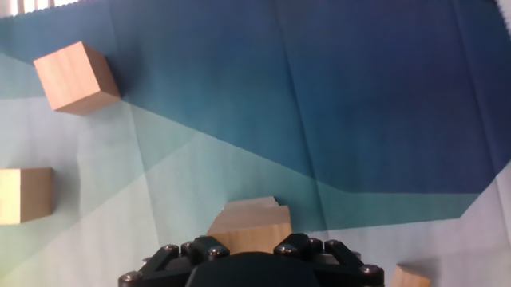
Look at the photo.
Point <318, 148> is 0.0 centimetres above the table.
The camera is 45.1 centimetres above the table.
